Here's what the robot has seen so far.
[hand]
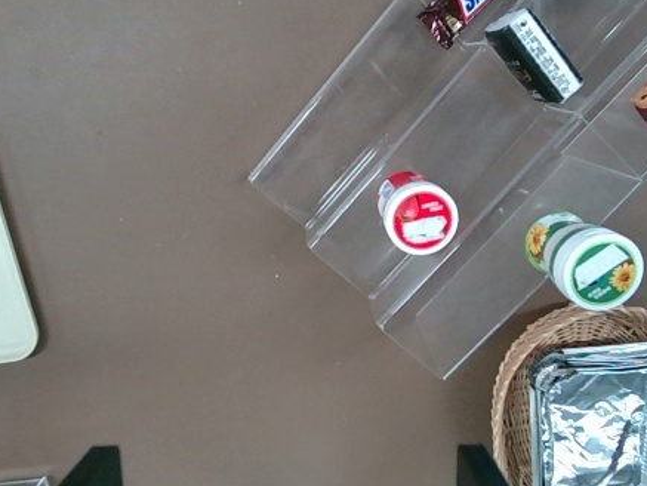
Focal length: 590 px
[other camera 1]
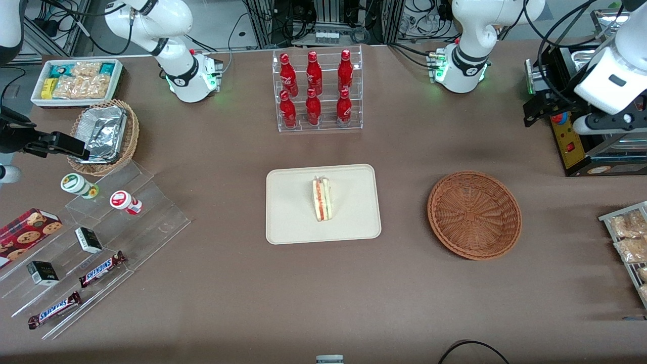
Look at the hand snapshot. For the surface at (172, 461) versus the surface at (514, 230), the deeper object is the surface at (172, 461).
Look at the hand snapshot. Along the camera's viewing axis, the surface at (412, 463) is 67.8 cm out.
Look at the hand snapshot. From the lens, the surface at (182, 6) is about 53.8 cm away.
